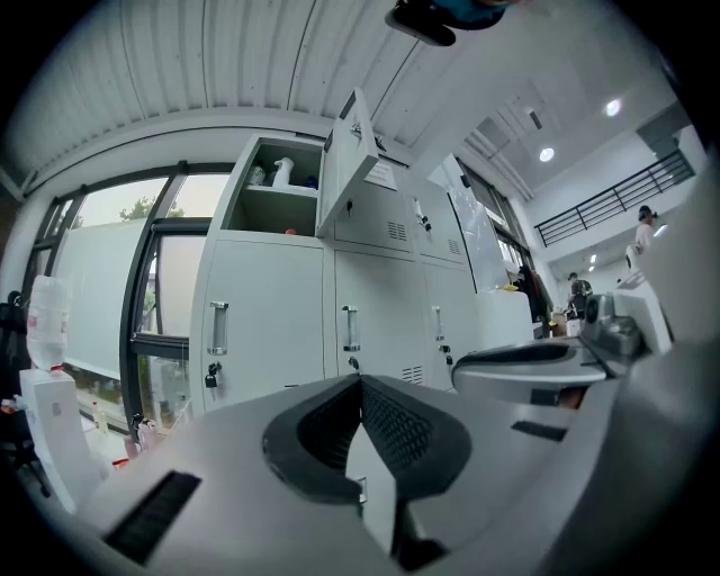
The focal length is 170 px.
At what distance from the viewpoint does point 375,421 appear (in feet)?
0.279

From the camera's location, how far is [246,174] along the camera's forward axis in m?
0.443

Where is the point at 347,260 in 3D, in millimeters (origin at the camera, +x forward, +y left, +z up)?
(438, 30, 81)

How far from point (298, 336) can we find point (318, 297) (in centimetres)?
10.0

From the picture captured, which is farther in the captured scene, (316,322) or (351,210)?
(351,210)

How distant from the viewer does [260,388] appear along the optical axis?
292 mm

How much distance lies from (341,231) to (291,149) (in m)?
0.439

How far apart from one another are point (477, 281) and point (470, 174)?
14.932 ft

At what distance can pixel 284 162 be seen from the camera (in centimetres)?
53.0

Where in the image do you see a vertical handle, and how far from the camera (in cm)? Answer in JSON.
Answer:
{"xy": [351, 330], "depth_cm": 39.7}

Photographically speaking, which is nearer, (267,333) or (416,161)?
(267,333)

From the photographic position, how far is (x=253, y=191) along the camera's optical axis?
45.2cm

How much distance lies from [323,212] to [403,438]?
17.55 inches

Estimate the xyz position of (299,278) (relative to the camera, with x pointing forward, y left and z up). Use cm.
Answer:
(38.1, 13.6, 3.0)

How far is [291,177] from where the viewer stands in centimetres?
64.4

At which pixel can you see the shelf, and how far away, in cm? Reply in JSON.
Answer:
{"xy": [276, 187], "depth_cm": 49.6}

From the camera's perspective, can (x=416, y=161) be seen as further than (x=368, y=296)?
Yes

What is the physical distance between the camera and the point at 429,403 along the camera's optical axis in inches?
2.51

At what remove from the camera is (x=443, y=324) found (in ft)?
1.684
